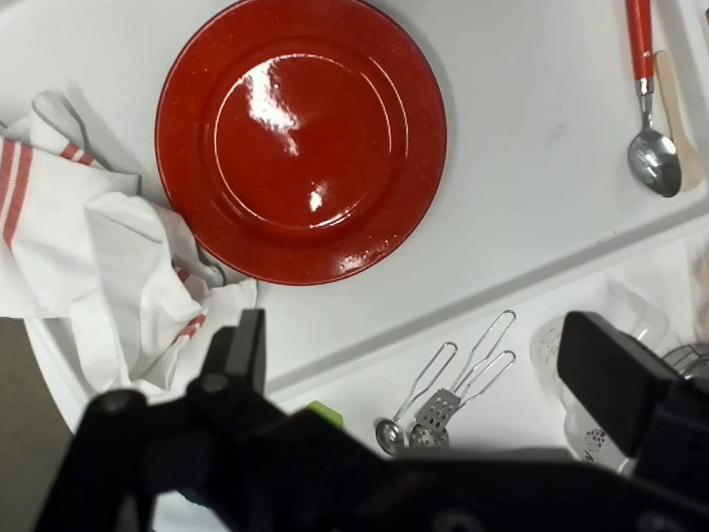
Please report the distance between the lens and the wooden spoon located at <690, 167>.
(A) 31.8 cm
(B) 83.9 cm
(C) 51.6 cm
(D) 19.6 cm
(C)
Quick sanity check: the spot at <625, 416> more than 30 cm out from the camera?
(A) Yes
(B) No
(B)
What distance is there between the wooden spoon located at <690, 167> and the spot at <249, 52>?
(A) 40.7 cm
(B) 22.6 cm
(A)
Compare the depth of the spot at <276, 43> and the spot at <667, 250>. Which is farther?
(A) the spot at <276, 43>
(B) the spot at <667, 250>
(B)
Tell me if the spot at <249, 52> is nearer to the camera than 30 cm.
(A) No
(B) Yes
(A)
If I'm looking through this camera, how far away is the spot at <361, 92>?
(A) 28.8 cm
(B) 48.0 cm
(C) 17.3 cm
(B)
